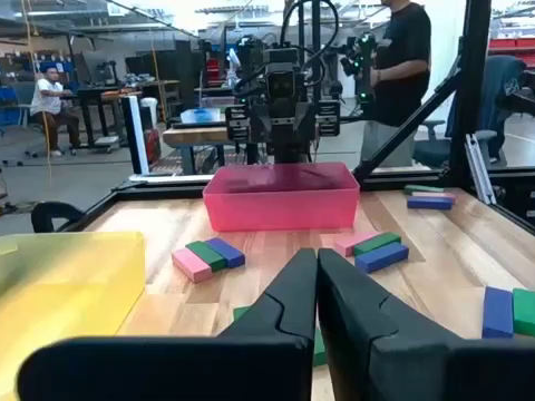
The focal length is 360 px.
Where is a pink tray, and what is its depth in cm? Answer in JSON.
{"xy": [279, 196], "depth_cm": 56.8}
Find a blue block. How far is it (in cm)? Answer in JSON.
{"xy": [497, 329], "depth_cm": 33.4}
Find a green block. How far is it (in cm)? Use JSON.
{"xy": [532, 319], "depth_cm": 34.5}
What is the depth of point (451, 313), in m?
0.380
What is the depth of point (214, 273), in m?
0.481
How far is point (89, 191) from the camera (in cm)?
348.5
